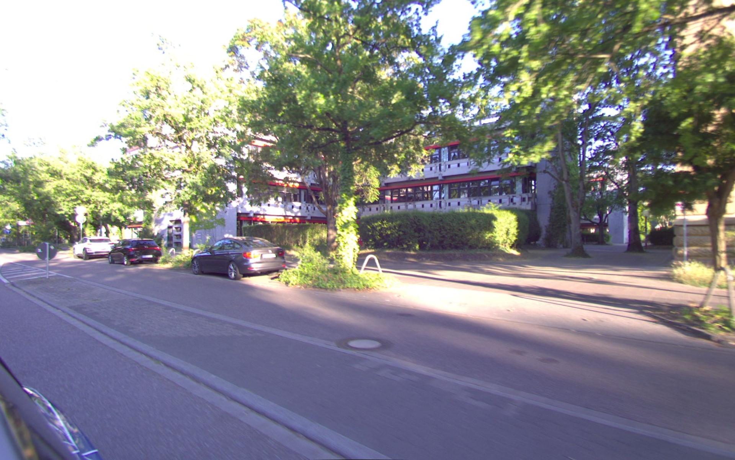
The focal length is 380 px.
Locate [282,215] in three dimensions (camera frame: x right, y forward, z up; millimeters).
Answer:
(-9476, 45494, 1514)

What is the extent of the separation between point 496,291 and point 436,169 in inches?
1402

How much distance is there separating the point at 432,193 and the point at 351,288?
37.0 m

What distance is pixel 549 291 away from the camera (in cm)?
996

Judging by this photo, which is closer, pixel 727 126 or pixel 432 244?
pixel 727 126

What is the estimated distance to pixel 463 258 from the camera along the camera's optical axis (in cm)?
1910

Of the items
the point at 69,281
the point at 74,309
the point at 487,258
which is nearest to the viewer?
the point at 74,309

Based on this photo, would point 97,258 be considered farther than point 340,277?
Yes

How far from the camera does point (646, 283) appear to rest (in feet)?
37.2

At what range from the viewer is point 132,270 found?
18.6 meters

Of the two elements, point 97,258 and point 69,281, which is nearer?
point 69,281

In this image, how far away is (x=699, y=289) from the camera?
995cm

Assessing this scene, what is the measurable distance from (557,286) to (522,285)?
0.93 m

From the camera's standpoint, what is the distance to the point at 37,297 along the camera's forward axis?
9.37 m

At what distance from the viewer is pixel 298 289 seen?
37.5 ft

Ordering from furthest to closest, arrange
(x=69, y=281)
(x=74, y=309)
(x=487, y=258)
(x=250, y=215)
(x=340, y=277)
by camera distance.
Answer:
(x=250, y=215) > (x=487, y=258) > (x=69, y=281) > (x=340, y=277) > (x=74, y=309)

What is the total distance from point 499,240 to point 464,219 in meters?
2.45

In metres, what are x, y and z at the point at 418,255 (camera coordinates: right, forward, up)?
(2.94, 19.75, -1.37)

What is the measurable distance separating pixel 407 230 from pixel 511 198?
2265 cm

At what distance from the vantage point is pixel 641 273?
44.4 feet

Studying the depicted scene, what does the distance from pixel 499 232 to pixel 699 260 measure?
7977 mm

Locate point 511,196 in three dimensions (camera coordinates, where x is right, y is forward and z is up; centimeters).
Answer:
(1516, 3869, 322)

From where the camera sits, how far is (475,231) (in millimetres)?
19653
